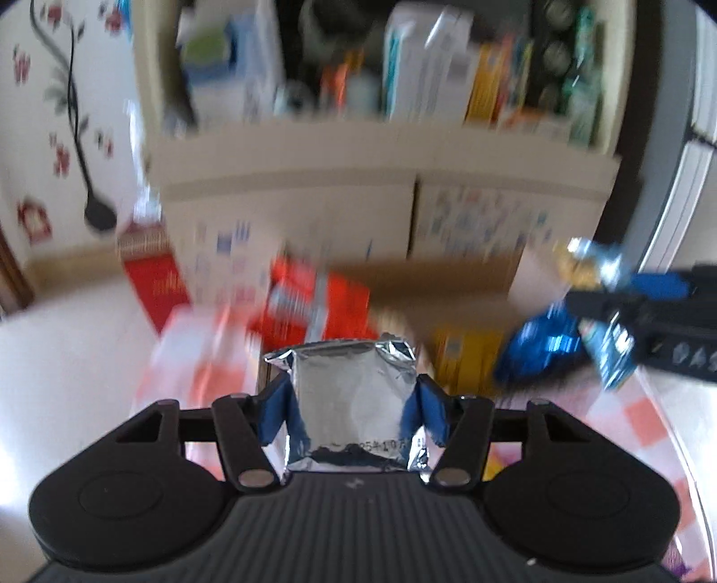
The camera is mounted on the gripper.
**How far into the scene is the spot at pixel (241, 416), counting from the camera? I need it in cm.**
About 8.6 centimetres.

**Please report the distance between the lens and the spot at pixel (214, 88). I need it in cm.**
About 24.6 centimetres.

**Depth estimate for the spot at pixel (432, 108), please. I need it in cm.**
About 26.6 centimetres.

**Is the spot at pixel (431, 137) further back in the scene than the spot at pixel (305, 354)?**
Yes.

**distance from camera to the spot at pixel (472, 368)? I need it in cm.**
About 27.0 centimetres.

